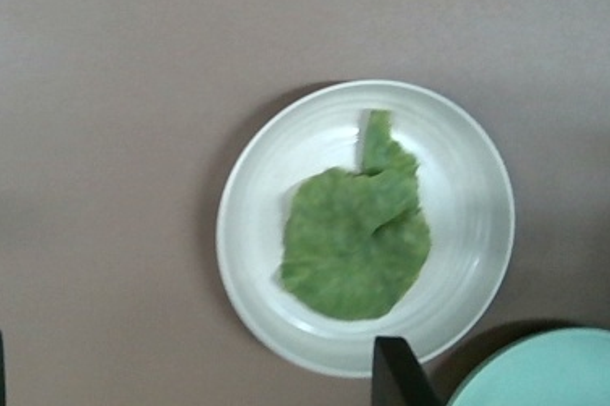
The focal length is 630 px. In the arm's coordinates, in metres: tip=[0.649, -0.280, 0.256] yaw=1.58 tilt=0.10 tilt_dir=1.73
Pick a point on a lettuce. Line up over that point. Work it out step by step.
Lettuce: pixel (356, 236)
Going straight down, the gripper lands at: (176, 194)
Gap right in the picture ≈ 0.118 m
Gap up in the picture ≈ -0.030 m
Picture right, in the arm's axes = (cos(yaw), sin(yaw)) = (cos(1.58), sin(1.58)) = (-0.009, 1.000)
Picture up, in the arm's axes = (-sin(yaw), cos(yaw)) = (-1.000, -0.009)
Move = gap right × picture right + gap up × picture up = 0.118 × (-0.009, 1.000) + (-0.030) × (-1.000, -0.009) = (0.029, 0.118) m
New position = tip + move = (0.649, -0.280) + (0.029, 0.118) = (0.678, -0.162) m
Distance to move = √(0.029² + 0.118²) = 0.122 m
Lined up already (within 0.02 m)? 0.122 ≥ 0.02, so no
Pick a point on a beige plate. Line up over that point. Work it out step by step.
Beige plate: pixel (466, 172)
Going straight down, the gripper lands at: (176, 194)
Gap right in the picture ≈ 0.194 m
Gap up in the picture ≈ 0.010 m
Picture right, in the arm's axes = (cos(yaw), sin(yaw)) = (cos(1.58), sin(1.58)) = (-0.009, 1.000)
Picture up, in the arm's axes = (-sin(yaw), cos(yaw)) = (-1.000, -0.009)
Move = gap right × picture right + gap up × picture up = 0.194 × (-0.009, 1.000) + 0.010 × (-1.000, -0.009) = (-0.012, 0.194) m
New position = tip + move = (0.649, -0.280) + (-0.012, 0.194) = (0.637, -0.086) m
Distance to move = √((-0.012)² + 0.194²) = 0.194 m
Lined up already (within 0.02 m)? 0.194 ≥ 0.02, so no
